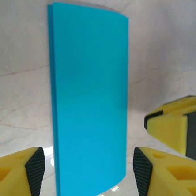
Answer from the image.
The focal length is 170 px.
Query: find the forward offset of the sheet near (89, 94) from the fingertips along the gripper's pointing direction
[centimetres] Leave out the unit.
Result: 9.2
